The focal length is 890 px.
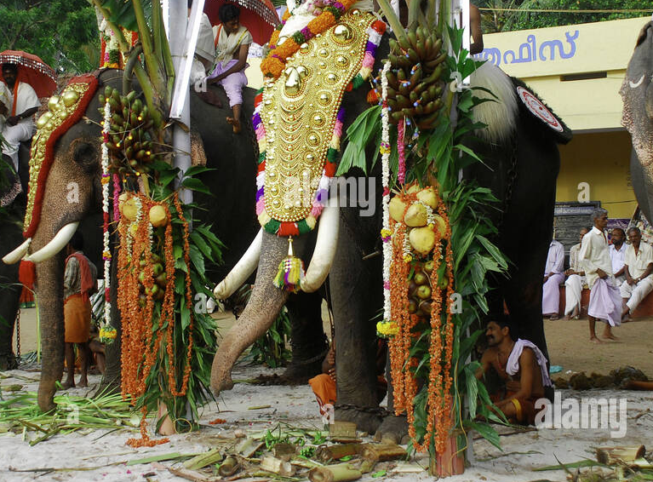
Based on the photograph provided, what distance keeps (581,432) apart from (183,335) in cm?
252

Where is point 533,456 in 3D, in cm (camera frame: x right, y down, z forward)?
(112, 117, 482)

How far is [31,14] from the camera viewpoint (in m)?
22.4

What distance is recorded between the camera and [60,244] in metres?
5.84

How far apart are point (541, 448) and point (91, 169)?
136 inches

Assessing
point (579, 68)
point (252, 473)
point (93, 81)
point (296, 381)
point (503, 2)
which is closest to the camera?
point (252, 473)

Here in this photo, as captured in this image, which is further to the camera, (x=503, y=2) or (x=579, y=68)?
(x=503, y=2)

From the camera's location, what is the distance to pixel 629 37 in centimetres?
1573

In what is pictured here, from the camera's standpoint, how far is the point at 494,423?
5.76m

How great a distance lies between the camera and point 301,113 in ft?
16.1

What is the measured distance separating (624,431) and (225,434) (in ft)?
8.01

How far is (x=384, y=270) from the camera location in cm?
440

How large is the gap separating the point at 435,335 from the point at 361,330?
75 centimetres

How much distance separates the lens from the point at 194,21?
18.6ft

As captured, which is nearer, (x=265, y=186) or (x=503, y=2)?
(x=265, y=186)

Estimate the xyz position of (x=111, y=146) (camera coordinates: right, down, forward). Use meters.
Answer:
(-1.30, -0.57, 5.37)

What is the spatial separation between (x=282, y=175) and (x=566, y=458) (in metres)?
2.16

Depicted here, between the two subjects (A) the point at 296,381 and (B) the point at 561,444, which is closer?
(B) the point at 561,444

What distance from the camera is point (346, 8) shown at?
16.8 ft

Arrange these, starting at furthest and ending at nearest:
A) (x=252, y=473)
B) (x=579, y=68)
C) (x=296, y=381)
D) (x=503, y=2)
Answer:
(x=503, y=2) → (x=579, y=68) → (x=296, y=381) → (x=252, y=473)

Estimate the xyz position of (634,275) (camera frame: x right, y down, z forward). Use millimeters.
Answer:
(4631, 518, 13372)

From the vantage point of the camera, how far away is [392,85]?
4.34 m

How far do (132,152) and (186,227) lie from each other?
23.1 inches
